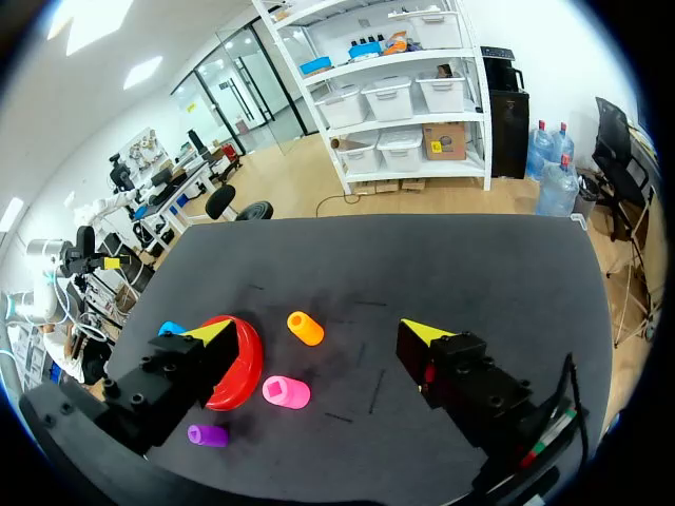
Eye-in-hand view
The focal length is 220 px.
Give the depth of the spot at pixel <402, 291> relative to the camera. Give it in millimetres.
296 mm, roughly.
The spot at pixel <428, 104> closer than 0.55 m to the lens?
no
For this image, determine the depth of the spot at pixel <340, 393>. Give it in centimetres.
That's 23.0 cm.
